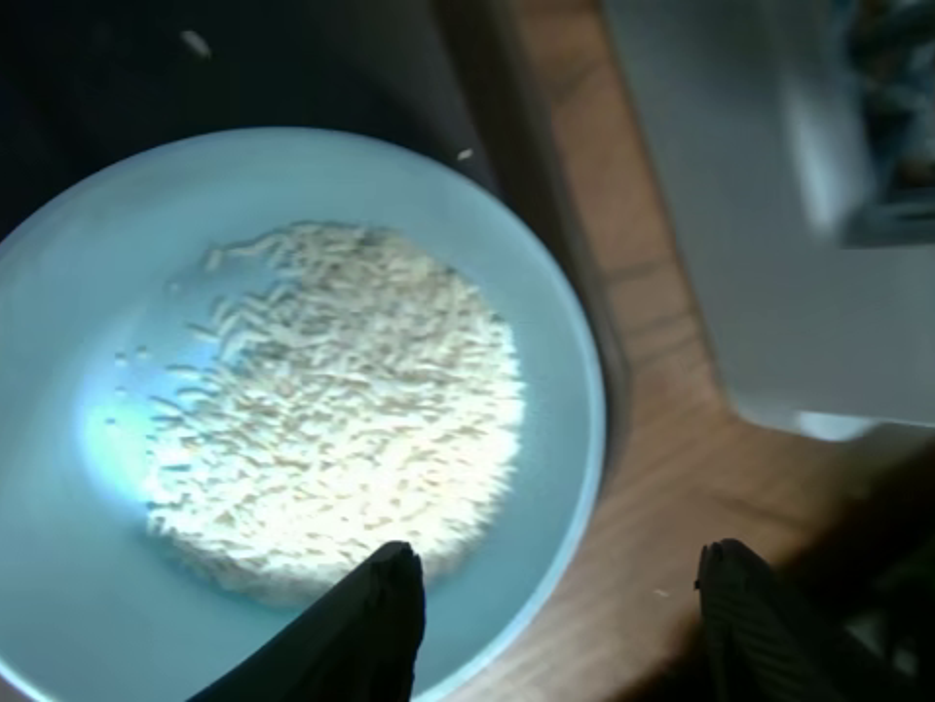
jaw tip to the pale blue-white bowl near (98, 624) distance: 10.4 centimeters
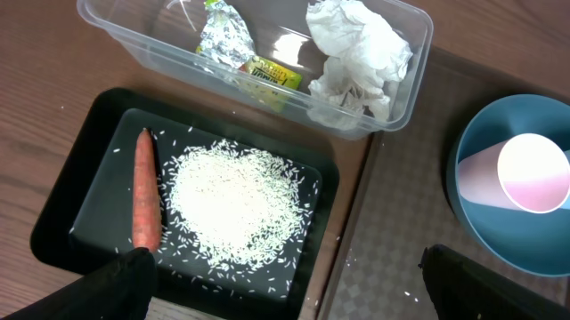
jaw tip to the pale pink cup near (513, 177) distance: 33.1 centimeters
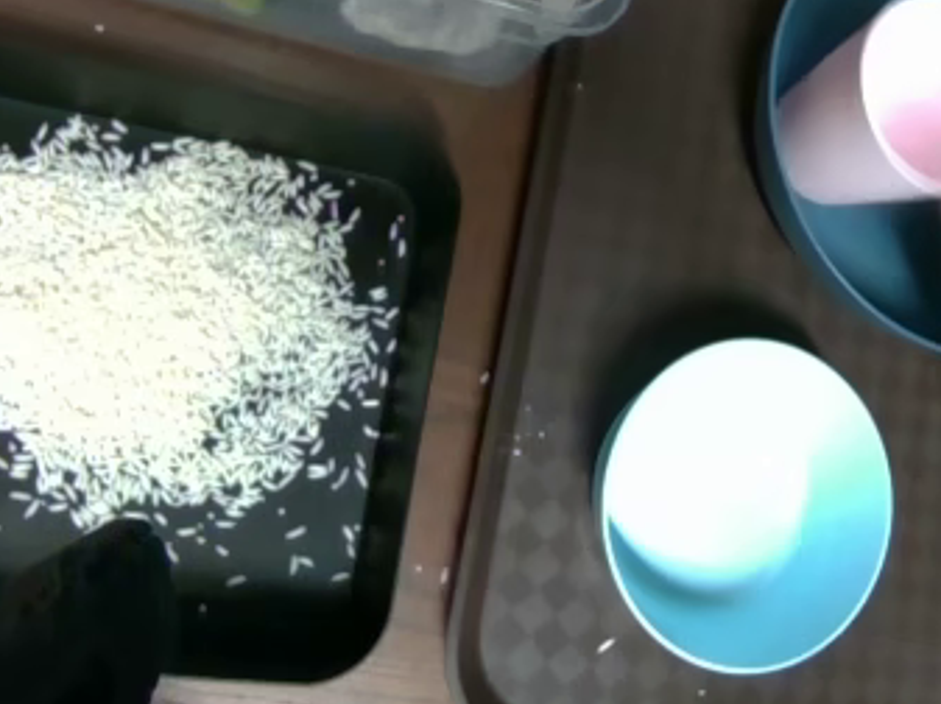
jaw tip to the cup near (903, 113) distance: 29.6 centimeters
